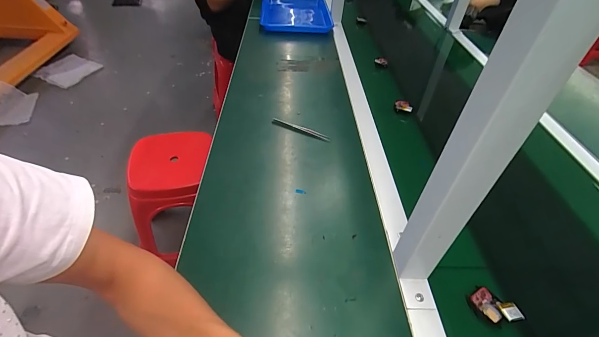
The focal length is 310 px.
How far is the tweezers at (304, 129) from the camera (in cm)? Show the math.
Edges: (272, 118), (329, 139)
True size across the view ≈ 12.7 cm
Size in the image = √((329 - 272)² + (139 - 118)²) = 61 px
Depth = focal length · true size / size in the image = 310 · 12.7 / 61 = 64.5 cm
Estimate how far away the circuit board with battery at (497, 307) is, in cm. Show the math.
Edges: (472, 292), (522, 320)
True size across the view ≈ 7.3 cm
Size in the image = √((522 - 472)² + (320 - 292)²) = 57 px
Depth = focal length · true size / size in the image = 310 · 7.3 / 57 = 39.7 cm
